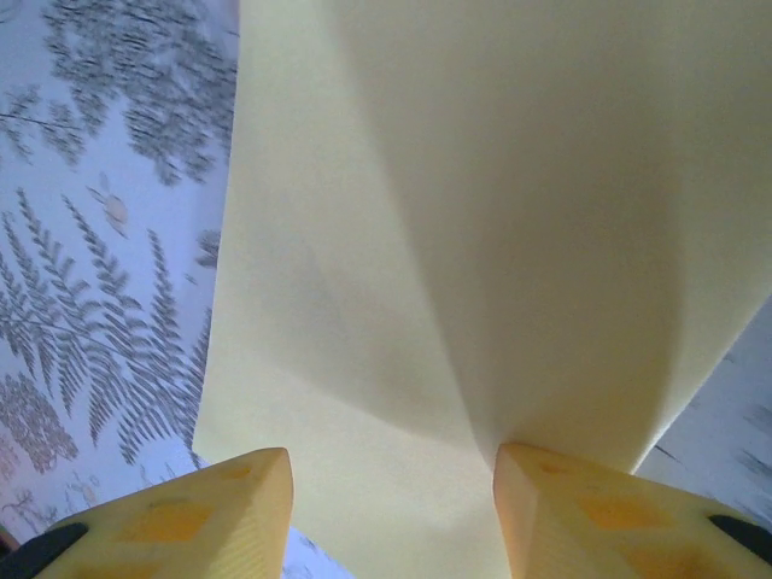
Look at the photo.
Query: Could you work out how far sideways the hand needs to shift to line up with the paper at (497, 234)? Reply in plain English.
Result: Best guess: 17 mm to the right.
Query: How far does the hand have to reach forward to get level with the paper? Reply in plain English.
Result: Something like 8 mm.
